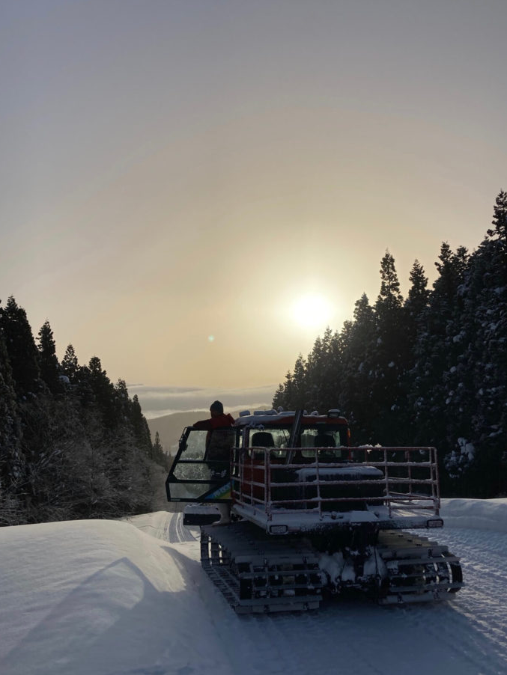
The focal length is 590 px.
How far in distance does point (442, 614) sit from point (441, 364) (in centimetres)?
3668

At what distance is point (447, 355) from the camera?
42216 mm

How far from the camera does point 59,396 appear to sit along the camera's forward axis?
50.6 m

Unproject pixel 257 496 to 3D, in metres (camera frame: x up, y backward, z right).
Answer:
(-2.92, -10.75, 0.07)

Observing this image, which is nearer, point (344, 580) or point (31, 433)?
point (344, 580)

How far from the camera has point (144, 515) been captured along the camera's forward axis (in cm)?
4189

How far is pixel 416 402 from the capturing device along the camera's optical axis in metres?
43.5

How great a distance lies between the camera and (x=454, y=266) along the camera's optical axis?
55565 millimetres

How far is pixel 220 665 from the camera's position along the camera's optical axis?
21.5ft

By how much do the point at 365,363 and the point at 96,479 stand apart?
2496 centimetres

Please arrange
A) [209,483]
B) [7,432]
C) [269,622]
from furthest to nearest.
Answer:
[7,432] > [209,483] > [269,622]

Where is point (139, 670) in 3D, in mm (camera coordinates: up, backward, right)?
(-3277, -5797, -1119)

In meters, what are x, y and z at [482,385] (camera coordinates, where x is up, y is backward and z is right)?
(-3.02, -36.41, 14.28)

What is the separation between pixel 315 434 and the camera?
40.5 ft

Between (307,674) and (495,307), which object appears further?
(495,307)

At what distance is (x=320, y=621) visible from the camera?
27.4 feet

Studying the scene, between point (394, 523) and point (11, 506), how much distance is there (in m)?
22.2

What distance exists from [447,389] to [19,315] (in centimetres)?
3355

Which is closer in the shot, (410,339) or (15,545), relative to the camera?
(15,545)

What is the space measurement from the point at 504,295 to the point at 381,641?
2915cm

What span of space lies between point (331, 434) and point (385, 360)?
38886mm

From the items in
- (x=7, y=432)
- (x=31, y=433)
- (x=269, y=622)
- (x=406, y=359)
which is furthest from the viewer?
(x=406, y=359)

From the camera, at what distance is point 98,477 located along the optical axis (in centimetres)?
3786
